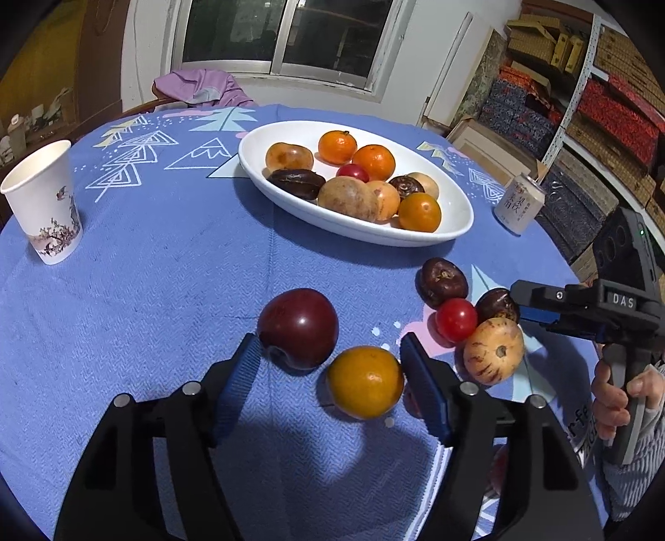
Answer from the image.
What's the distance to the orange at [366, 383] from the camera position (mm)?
101 mm

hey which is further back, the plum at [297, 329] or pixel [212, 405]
the plum at [297, 329]

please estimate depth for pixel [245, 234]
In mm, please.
186 mm

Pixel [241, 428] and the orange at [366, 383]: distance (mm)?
64 mm

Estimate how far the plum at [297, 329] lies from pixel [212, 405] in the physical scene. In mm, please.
51 mm

